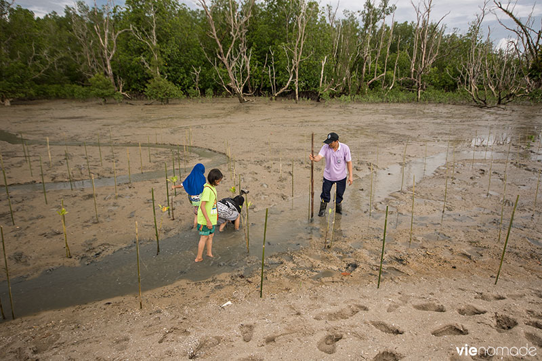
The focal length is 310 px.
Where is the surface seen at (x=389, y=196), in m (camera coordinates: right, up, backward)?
(2.43, -0.33, -6.26)

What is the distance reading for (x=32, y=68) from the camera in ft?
71.2

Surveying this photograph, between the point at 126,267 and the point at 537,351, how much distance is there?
14.1 ft

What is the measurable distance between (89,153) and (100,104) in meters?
14.3

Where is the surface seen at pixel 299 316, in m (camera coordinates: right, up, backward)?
(0.27, -1.29, -2.91)

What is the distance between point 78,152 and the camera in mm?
8867

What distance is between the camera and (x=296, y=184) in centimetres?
688

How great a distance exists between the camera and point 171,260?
4.18 meters

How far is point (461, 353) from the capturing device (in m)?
2.35

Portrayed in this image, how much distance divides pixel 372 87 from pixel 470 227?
26.1 meters

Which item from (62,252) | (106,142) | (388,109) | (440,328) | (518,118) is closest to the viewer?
(440,328)

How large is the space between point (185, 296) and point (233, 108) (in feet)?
57.2

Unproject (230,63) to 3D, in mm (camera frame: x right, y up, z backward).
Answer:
(-3285, 9552, -24922)

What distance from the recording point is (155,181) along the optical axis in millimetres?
6770

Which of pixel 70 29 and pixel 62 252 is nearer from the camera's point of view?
pixel 62 252

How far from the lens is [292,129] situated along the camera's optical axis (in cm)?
1257

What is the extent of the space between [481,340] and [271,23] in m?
26.8

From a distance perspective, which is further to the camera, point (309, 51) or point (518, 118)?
point (309, 51)

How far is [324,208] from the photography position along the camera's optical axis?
5531 mm

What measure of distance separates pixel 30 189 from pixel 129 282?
13.8 feet

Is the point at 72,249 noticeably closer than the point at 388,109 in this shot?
Yes

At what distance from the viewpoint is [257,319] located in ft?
9.54

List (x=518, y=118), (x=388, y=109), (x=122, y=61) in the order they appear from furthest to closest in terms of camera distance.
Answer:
(x=122, y=61), (x=388, y=109), (x=518, y=118)
